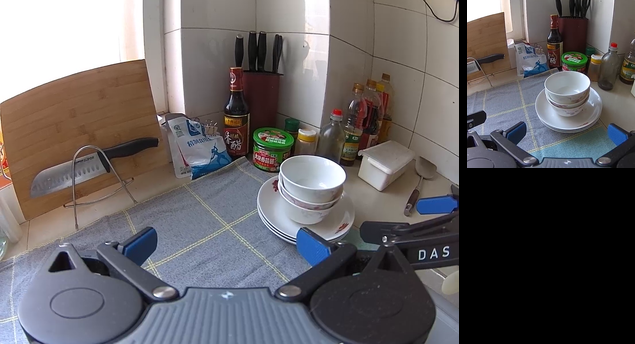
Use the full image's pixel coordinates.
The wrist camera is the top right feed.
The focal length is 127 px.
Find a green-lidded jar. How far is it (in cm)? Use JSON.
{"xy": [574, 61], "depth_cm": 47.8}
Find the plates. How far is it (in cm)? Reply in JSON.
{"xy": [592, 113], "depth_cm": 33.1}
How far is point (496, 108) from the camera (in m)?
0.38
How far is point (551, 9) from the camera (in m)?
0.50
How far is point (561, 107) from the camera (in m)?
0.29
